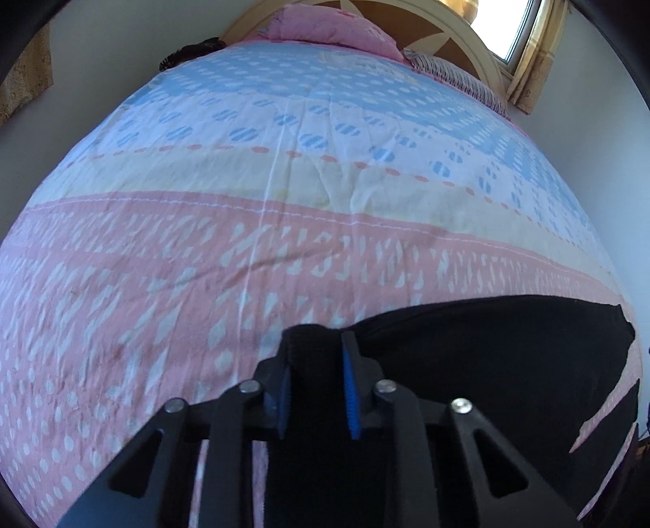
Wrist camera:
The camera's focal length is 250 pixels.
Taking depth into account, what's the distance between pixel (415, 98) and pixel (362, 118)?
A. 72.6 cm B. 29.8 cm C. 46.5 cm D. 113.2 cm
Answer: B
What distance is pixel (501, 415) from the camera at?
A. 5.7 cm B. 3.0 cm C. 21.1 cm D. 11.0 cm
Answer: D
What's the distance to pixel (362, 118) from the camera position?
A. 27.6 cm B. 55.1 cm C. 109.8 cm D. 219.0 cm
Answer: A
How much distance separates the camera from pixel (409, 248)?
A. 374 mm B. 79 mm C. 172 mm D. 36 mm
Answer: C
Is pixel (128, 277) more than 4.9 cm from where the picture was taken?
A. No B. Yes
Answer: B
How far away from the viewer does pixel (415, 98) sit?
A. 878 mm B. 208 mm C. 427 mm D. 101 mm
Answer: C
